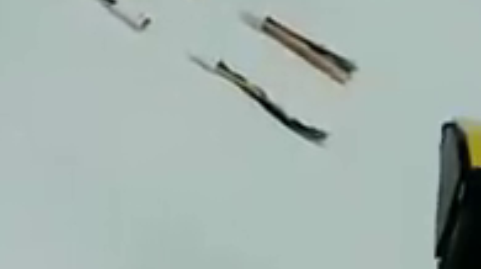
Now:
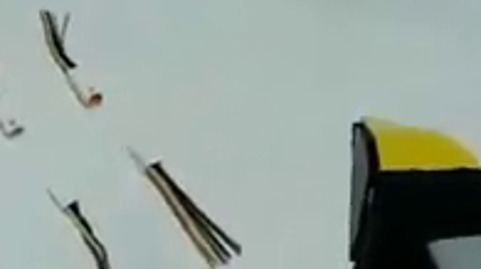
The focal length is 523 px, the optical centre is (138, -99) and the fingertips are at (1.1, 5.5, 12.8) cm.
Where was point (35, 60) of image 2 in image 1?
out of view
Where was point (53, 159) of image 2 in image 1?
[182, 36]
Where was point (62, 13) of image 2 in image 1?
out of view
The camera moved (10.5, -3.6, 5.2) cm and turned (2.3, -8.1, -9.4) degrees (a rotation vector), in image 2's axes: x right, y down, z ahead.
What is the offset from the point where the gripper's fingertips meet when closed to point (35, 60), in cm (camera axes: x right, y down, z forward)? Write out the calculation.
Match in image 1: out of view, so can't triangulate
Estimated depth: about 32.7 cm
Right of the camera: about -6.7 cm
Down from the camera: about 10.4 cm
From the fingertips = (right, down, depth) - fingertips = (-6.7, 10.4, 32.7) - (1.1, 5.5, 12.8) = (-7.8, 4.9, 19.9) cm
Would the fingertips close on that exact spot? no
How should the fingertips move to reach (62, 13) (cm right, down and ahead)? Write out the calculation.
Match in image 1: out of view, so can't triangulate
Estimated depth: about 37.4 cm
Right of the camera: about -5.5 cm
Down from the camera: about 8.2 cm
From the fingertips = (right, down, depth) - fingertips = (-5.5, 8.2, 37.4) - (1.1, 5.5, 12.8) = (-6.6, 2.7, 24.6) cm
Would the fingertips close on that exact spot? no
